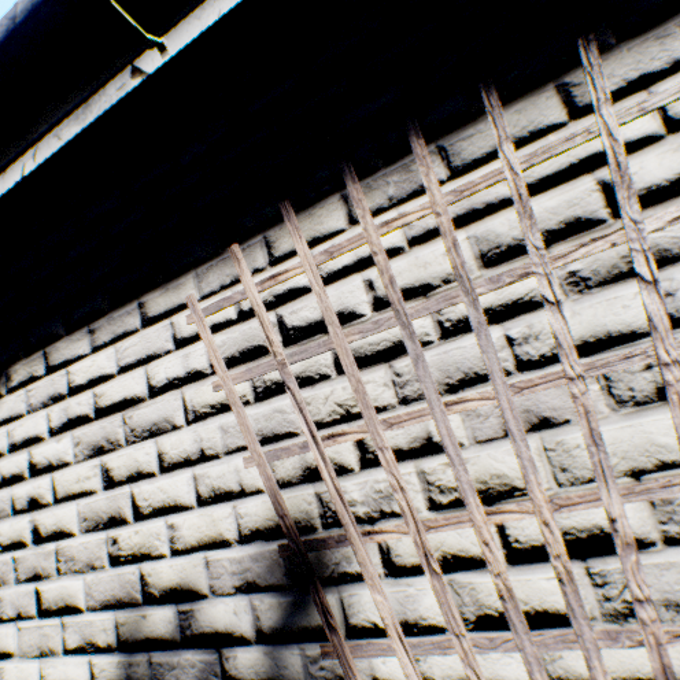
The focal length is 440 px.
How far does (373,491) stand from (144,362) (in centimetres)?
84

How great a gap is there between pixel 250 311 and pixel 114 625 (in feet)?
3.37

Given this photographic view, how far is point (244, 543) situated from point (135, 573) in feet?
1.37

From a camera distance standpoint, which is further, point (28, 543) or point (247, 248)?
point (28, 543)

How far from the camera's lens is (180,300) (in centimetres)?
135

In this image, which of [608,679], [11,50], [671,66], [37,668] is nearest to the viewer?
[608,679]

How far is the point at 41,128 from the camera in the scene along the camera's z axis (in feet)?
4.57

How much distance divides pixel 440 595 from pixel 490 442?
32 centimetres

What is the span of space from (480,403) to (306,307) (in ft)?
1.62

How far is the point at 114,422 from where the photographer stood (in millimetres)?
1377

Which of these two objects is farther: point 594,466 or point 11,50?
point 11,50

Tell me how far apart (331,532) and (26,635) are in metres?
1.24

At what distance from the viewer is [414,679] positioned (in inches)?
34.0

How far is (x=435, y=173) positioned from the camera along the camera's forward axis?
3.52 ft

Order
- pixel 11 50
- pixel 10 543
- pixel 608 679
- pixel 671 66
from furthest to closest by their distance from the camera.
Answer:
pixel 10 543, pixel 11 50, pixel 671 66, pixel 608 679

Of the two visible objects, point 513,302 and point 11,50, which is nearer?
point 513,302

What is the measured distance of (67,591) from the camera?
1.34 meters

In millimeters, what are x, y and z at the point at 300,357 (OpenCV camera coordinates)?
(-103, 46, 1113)

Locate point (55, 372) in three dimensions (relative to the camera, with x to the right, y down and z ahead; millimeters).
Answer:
(-1050, 120, 1547)

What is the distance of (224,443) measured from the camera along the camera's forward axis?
1186 millimetres

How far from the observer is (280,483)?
3.59 feet

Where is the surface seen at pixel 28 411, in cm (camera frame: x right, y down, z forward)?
(-118, 27, 158)

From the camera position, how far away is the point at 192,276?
134cm
